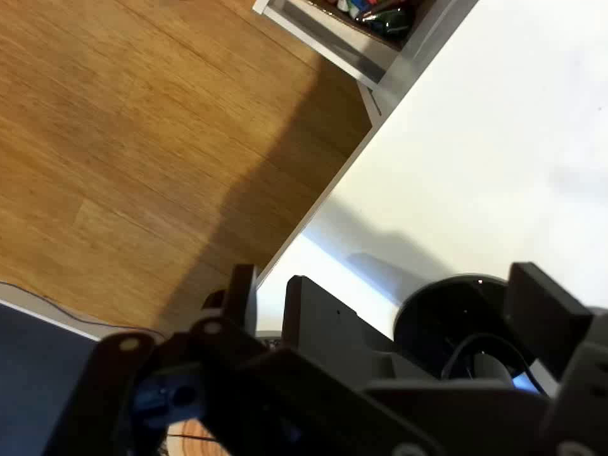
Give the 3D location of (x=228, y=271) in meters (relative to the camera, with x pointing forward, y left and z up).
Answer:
(1.512, 0.248, -0.142)

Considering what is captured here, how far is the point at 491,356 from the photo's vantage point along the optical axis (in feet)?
2.050

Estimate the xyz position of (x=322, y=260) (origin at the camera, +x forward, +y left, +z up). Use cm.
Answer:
(61.8, -2.4, -4.4)

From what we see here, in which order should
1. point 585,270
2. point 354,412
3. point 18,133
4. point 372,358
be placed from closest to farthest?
point 354,412 < point 372,358 < point 585,270 < point 18,133

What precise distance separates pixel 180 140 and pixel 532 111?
0.988 meters

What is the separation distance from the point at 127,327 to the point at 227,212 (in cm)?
59.5

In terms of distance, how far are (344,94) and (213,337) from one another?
3.887ft

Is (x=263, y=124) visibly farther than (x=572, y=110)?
Yes

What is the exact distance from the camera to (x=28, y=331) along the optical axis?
4.557ft

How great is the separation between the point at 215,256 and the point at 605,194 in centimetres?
114.0

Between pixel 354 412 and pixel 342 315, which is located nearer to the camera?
pixel 354 412

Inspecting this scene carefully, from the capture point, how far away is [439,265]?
1.980ft

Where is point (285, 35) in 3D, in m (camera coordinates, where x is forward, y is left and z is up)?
(1.159, 0.047, 0.478)

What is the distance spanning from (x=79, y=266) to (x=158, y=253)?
0.270 metres

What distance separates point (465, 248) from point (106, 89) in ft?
3.394

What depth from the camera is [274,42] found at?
3.829 ft

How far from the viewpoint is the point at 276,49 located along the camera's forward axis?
1174 millimetres

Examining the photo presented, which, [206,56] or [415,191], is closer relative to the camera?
[415,191]

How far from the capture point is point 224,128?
1.274 m

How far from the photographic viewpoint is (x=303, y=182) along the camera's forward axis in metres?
1.356

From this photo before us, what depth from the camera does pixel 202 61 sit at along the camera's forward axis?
46.78 inches

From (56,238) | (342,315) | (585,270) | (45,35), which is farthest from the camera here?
(56,238)

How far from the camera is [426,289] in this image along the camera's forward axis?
2.014 ft
